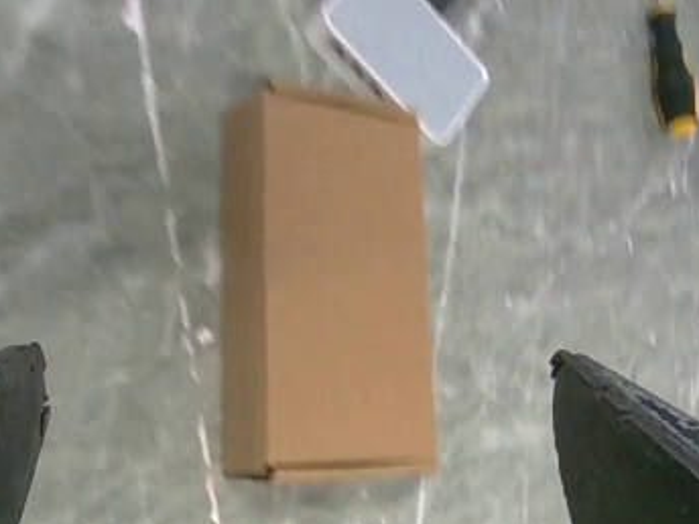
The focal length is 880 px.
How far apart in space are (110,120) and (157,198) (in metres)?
0.04

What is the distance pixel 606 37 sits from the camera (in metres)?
0.65

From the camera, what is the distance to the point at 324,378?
1.294 ft

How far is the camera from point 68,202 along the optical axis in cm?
39.8

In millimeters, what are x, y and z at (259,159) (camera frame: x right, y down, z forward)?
(-42, -47, 404)

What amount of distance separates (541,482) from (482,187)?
0.593 feet

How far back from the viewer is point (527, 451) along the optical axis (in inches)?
20.56

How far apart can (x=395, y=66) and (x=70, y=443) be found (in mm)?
267

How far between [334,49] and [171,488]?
0.25m

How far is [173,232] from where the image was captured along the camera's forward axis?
0.42 m

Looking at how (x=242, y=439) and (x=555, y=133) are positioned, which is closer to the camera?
(x=242, y=439)

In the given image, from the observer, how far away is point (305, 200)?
1.340ft

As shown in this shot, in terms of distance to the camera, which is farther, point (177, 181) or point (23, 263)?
point (177, 181)

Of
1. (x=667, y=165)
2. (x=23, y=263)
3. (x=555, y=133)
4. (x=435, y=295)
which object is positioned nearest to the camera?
(x=23, y=263)

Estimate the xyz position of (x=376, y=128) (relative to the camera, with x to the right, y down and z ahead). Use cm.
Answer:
(1.3, -6.7, 44.1)

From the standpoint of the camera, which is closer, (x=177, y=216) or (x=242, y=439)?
(x=242, y=439)

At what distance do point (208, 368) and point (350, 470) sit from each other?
85mm

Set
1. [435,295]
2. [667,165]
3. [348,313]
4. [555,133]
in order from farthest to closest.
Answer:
1. [667,165]
2. [555,133]
3. [435,295]
4. [348,313]

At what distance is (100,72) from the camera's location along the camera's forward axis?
1.378 ft

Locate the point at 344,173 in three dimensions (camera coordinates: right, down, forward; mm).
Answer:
(-3, -43, 424)

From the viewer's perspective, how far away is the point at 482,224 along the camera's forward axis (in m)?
0.54

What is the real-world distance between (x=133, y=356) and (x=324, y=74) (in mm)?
195

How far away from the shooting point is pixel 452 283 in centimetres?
51.5
